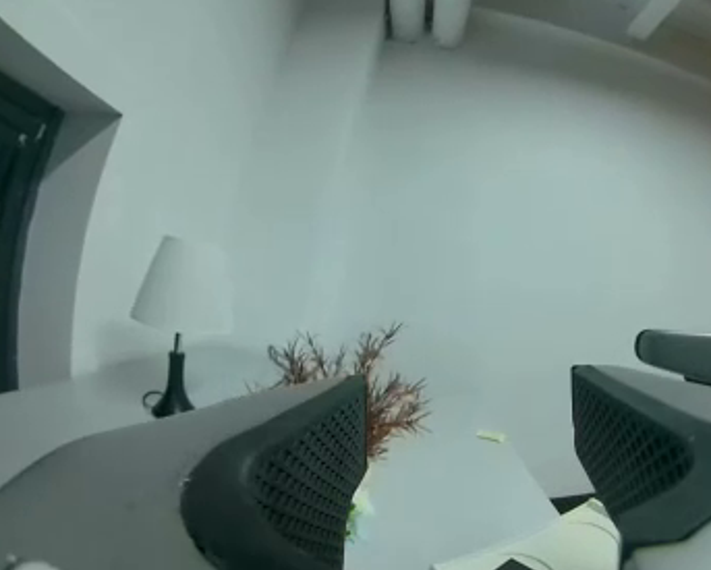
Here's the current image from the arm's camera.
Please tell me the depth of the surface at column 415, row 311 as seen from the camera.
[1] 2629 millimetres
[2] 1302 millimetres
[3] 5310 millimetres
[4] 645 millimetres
[2]
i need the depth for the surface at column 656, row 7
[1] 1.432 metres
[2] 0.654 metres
[2]
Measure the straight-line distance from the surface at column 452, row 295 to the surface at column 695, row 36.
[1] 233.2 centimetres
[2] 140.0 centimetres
[1]
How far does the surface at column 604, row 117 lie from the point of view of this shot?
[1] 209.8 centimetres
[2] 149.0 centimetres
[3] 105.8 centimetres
[3]
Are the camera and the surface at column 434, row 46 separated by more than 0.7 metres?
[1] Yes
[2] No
[1]
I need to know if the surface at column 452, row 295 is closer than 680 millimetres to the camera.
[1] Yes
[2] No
[2]
